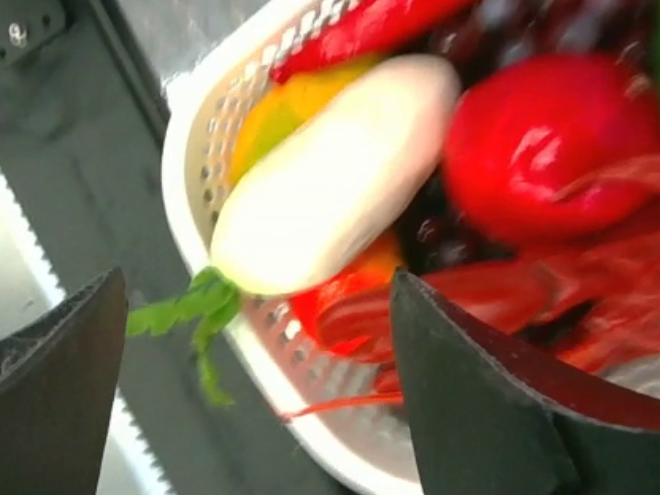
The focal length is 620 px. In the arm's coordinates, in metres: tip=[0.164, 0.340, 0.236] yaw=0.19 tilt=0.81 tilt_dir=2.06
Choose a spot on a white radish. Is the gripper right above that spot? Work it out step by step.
White radish: pixel (333, 186)
Spot straight below the gripper: (333, 227)
Offset right in the picture: about 0.000 m
Offset up in the picture: about 0.015 m
Picture right, in the arm's axes = (cos(yaw), sin(yaw)) = (cos(0.19), sin(0.19)) = (0.982, 0.189)
Picture up, in the arm's axes = (-sin(yaw), cos(yaw)) = (-0.189, 0.982)
Move = offset right * picture right + offset up * picture up = 0.000 * (0.982, 0.189) + 0.015 * (-0.189, 0.982) = (-0.003, 0.015) m
Target = tip + move = (0.164, 0.340) + (-0.003, 0.015) = (0.161, 0.355) m
Length of the move = sqrt((-0.003)^2 + 0.015^2) = 0.015 m
Lined up (within 0.02 m)? 0.015 < 0.02, so yes
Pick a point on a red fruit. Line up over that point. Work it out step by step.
Red fruit: pixel (556, 118)
Spot straight below the gripper: (333, 227)
Offset right in the picture: about 0.077 m
Offset up in the picture: about 0.041 m
Picture right, in the arm's axes = (cos(yaw), sin(yaw)) = (cos(0.19), sin(0.19)) = (0.982, 0.189)
Picture up, in the arm's axes = (-sin(yaw), cos(yaw)) = (-0.189, 0.982)
Move = offset right * picture right + offset up * picture up = 0.077 * (0.982, 0.189) + 0.041 * (-0.189, 0.982) = (0.068, 0.055) m
Target = tip + move = (0.164, 0.340) + (0.068, 0.055) = (0.232, 0.395) m
Length of the move = sqrt(0.068^2 + 0.055^2) = 0.087 m
Lined up already (within 0.02 m)? 0.087 >= 0.02, so no
